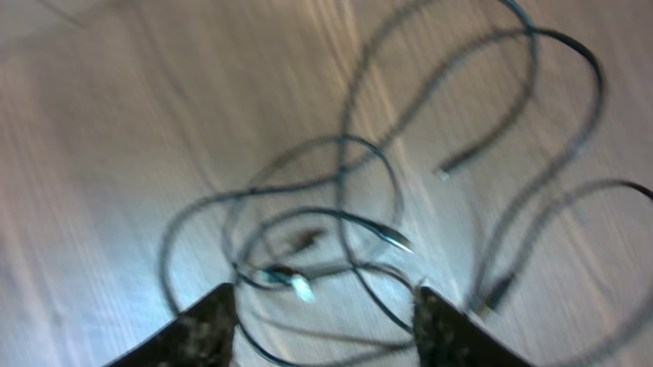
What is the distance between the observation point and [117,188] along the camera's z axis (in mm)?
294

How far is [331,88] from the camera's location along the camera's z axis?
0.289m

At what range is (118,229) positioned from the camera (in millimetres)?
295

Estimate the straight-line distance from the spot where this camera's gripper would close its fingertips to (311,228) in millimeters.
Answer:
198

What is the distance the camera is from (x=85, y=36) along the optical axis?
28.9 cm

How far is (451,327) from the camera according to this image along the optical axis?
0.067 metres

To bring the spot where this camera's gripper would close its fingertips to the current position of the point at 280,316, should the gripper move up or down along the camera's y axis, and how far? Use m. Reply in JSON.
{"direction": "down", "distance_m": 0.085}

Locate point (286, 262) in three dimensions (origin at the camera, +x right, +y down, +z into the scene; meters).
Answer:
(-0.037, 0.070, 0.294)

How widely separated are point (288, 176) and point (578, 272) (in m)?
0.272

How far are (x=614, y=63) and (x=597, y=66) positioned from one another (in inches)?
0.59

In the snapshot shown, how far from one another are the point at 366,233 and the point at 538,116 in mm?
183

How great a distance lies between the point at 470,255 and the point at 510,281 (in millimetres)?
43

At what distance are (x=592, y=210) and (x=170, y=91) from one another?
1.271 feet

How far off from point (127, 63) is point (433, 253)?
31.8 cm

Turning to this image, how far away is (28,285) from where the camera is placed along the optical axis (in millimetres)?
298

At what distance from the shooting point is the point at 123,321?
0.298 m

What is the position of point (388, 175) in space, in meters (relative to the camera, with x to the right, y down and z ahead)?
(0.053, -0.007, 0.291)

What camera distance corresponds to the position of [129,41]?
0.289 meters

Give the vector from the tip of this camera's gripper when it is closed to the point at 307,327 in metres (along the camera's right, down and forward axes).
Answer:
(-0.017, 0.095, 0.201)

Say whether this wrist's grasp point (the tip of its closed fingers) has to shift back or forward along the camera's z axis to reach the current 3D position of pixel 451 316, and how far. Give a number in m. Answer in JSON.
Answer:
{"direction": "back", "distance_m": 0.022}

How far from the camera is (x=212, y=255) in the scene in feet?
0.967

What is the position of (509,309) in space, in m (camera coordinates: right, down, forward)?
(0.163, 0.112, 0.294)
